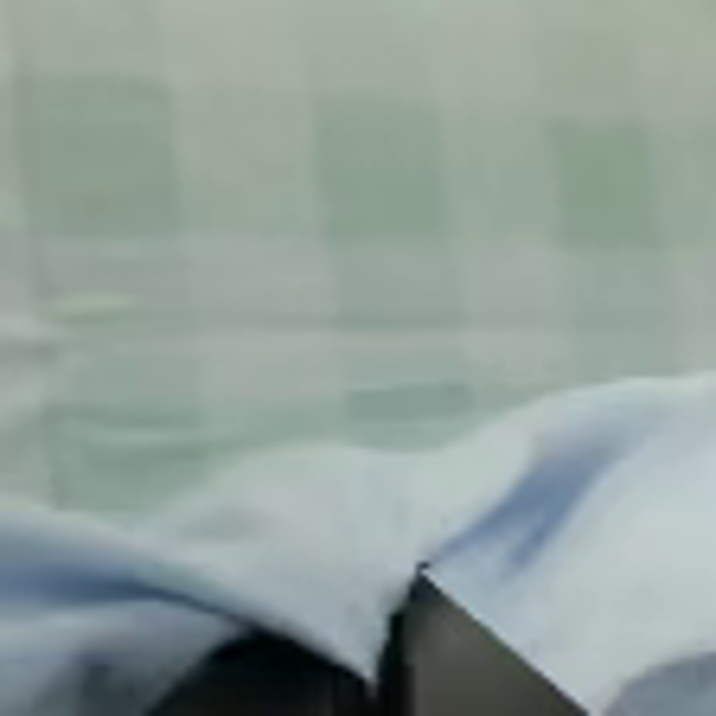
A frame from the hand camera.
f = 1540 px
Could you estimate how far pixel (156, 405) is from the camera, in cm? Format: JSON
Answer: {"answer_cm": 35.3}
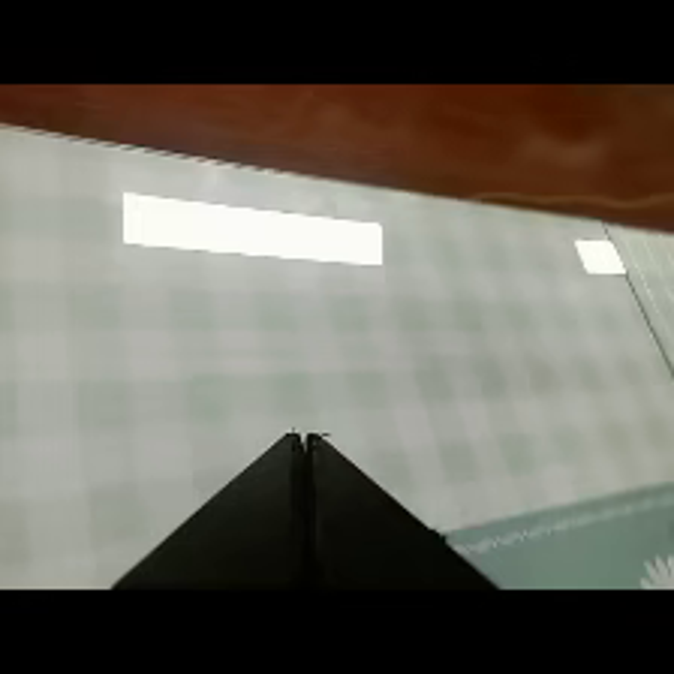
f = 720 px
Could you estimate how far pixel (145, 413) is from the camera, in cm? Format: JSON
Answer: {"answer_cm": 51.8}
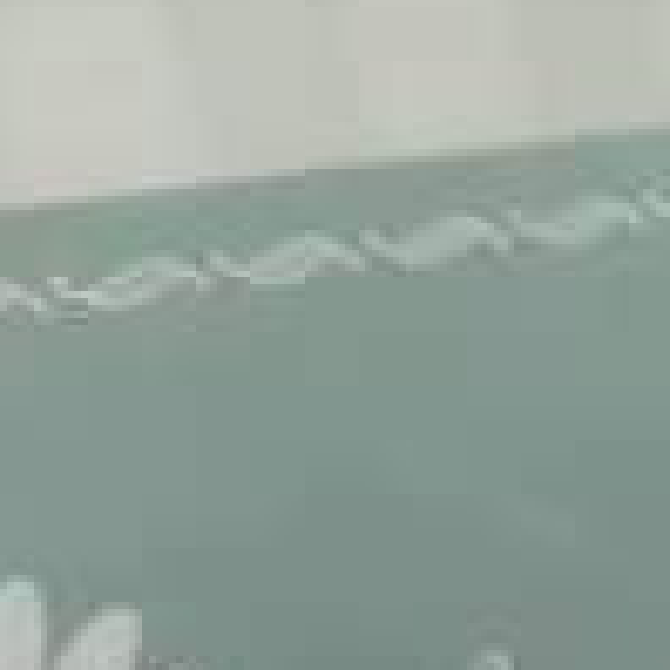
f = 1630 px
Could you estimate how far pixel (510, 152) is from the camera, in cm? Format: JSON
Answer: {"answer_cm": 37.2}
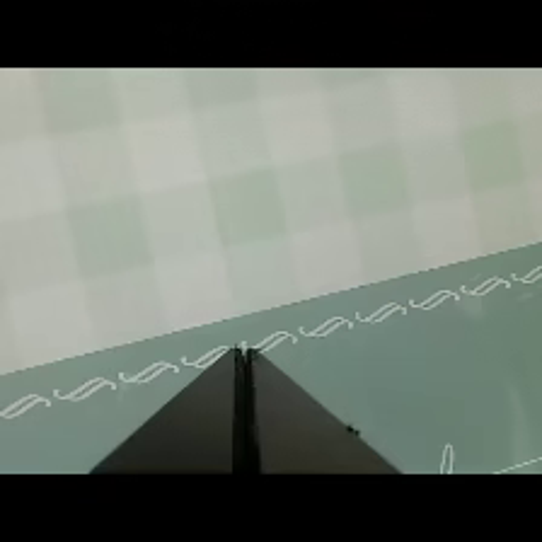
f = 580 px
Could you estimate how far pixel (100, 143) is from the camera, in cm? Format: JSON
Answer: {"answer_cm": 31.2}
